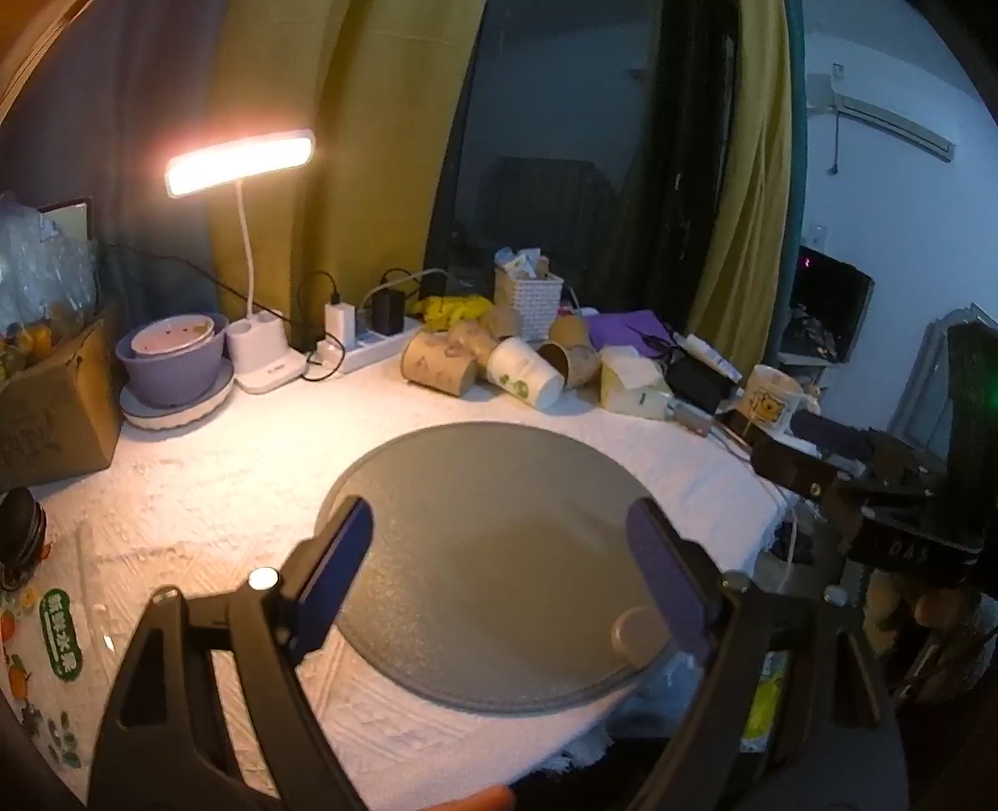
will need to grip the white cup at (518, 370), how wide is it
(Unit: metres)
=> 0.06m
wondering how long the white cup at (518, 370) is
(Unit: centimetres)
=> 10cm
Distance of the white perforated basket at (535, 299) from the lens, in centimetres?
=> 64cm
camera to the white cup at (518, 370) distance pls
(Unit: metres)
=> 0.47m
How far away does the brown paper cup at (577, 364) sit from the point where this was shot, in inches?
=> 20in
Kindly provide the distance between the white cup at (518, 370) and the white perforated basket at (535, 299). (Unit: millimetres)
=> 222mm
